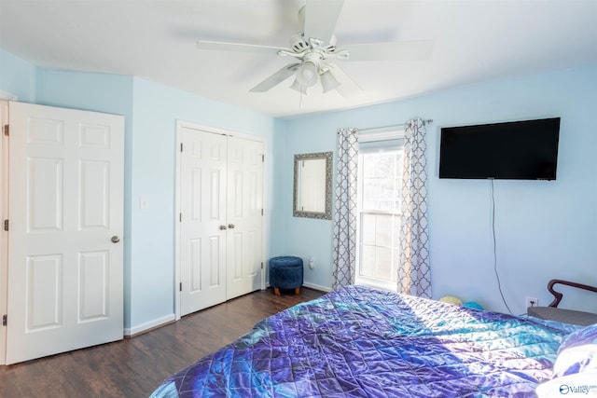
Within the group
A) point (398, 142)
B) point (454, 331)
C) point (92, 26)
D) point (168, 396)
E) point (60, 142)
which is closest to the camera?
point (168, 396)

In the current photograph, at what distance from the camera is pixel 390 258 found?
3.60 m

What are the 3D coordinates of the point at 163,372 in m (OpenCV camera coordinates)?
(-1.01, 1.30, 2.19)

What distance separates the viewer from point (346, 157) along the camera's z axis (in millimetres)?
3664

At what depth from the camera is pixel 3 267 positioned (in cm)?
221

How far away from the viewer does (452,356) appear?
1.31m

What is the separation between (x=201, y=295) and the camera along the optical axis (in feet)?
11.1

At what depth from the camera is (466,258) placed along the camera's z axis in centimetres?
294

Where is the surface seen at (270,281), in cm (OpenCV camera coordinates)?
(-37, 111, 390)

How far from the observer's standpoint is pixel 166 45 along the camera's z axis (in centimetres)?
213

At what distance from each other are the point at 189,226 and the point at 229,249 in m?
0.65

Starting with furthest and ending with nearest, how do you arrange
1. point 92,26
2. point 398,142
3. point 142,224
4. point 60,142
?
1. point 398,142
2. point 142,224
3. point 60,142
4. point 92,26

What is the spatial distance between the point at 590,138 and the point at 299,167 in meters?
2.99

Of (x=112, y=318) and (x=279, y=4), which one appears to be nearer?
(x=279, y=4)

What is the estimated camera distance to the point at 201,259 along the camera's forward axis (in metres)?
3.37

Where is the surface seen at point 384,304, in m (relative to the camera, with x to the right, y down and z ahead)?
(0.57, 0.70, 1.92)

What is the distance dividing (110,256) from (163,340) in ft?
2.96

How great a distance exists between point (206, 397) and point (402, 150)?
3.11m

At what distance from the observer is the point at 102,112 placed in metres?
2.62

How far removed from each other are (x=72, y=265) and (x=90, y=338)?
67 cm

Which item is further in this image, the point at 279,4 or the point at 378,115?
the point at 378,115

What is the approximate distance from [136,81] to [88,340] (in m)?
2.35

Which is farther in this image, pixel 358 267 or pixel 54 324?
pixel 358 267
